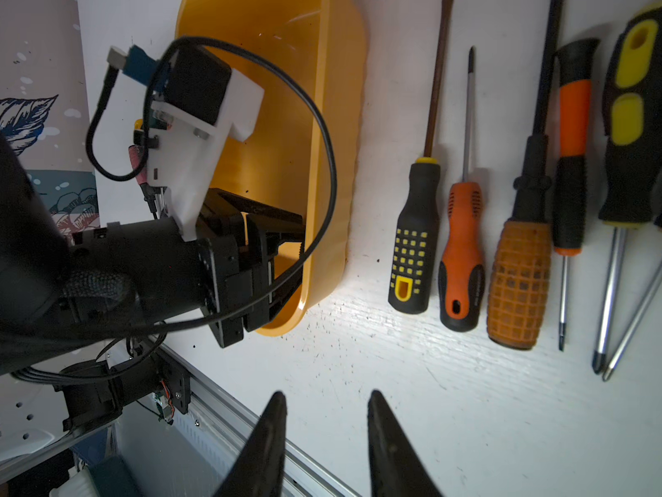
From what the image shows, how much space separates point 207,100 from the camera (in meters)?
0.135

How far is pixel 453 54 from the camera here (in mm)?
173

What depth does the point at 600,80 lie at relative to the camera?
14.0 cm

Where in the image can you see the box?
[328, 129]

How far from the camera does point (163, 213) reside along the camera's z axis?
15.9cm

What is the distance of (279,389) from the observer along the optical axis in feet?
1.002

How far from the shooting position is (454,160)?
180mm

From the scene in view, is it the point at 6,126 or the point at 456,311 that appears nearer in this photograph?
the point at 456,311

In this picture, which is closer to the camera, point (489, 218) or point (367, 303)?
point (489, 218)

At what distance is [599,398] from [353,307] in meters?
0.153

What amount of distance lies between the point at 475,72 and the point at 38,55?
2.533 ft

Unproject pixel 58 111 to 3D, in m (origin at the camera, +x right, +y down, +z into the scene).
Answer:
(-0.552, -0.258, 0.540)

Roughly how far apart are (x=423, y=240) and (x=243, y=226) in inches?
4.27

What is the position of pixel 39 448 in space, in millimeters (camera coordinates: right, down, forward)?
(-352, 224, 324)

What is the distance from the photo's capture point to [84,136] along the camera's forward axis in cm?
57.6

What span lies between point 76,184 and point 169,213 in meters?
0.631

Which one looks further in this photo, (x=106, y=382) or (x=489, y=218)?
(x=106, y=382)

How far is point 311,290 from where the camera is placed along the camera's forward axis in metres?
0.185
